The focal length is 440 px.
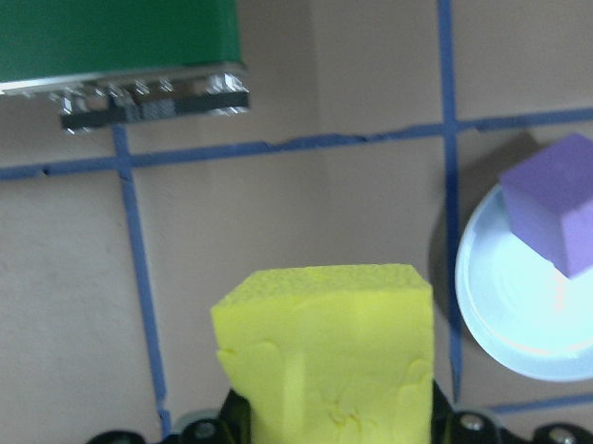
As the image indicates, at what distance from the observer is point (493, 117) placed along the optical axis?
12.93 inches

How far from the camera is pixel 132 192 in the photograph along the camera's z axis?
0.33 meters

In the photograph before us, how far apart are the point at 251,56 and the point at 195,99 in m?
0.08

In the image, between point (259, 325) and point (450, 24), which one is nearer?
point (259, 325)

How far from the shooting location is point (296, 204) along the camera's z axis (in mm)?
335

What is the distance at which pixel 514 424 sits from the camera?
1.228 ft

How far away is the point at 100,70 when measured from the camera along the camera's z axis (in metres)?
0.25

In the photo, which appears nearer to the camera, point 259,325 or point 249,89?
point 259,325

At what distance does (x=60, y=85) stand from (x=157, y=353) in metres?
0.21

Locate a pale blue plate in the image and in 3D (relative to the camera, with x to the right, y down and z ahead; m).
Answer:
(505,316), at (0.165, 0.075, 0.347)

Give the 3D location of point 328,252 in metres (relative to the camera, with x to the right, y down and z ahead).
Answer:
(0.025, 0.024, 0.343)

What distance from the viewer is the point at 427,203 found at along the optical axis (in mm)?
337

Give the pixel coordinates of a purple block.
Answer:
[553,203]

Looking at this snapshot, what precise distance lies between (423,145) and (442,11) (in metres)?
0.10

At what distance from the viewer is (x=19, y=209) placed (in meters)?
0.33

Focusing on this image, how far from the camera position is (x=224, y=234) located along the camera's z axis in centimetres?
33.9

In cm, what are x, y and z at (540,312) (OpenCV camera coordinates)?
(19.4, 7.3, 35.0)

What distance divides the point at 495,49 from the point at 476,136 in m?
0.06

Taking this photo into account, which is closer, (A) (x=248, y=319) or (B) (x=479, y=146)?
(A) (x=248, y=319)
